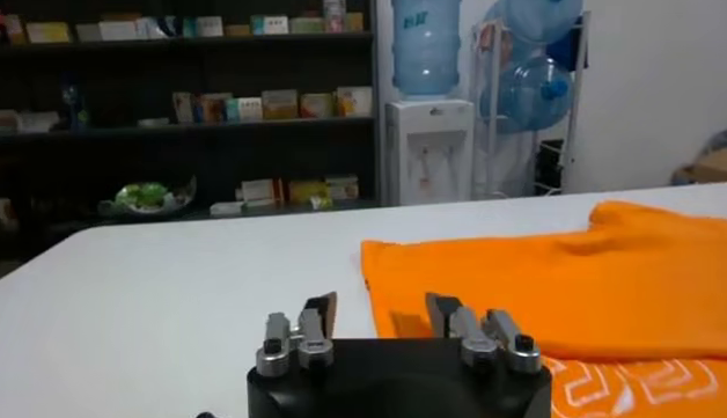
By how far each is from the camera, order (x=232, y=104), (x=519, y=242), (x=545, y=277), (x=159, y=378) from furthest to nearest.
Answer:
1. (x=232, y=104)
2. (x=519, y=242)
3. (x=545, y=277)
4. (x=159, y=378)

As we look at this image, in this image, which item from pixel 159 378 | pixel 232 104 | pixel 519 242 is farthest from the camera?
pixel 232 104

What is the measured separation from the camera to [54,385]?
0.948 feet

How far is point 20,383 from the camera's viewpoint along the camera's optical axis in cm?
29.2

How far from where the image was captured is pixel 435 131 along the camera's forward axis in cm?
142.8

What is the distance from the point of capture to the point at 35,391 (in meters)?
0.284

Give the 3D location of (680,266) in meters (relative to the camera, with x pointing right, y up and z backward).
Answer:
(0.332, -0.061, -0.395)

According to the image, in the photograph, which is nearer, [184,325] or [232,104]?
[184,325]

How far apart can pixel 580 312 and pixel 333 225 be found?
340mm

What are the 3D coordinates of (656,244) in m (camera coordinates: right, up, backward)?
(0.344, -0.042, -0.442)

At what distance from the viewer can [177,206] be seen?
5.132ft

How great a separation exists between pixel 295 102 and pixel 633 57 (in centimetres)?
160.3

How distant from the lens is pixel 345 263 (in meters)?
0.452

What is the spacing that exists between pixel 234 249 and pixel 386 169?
1261 millimetres

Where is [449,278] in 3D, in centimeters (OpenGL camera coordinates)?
(9.1, -7.3, -40.1)

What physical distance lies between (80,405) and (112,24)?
155.6 cm

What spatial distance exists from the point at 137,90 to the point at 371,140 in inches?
40.52

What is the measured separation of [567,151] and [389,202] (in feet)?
2.499

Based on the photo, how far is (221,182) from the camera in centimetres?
176.8

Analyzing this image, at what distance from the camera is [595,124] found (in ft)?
6.203

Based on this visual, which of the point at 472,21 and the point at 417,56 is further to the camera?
the point at 472,21

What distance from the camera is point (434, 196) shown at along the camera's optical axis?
1.549 metres
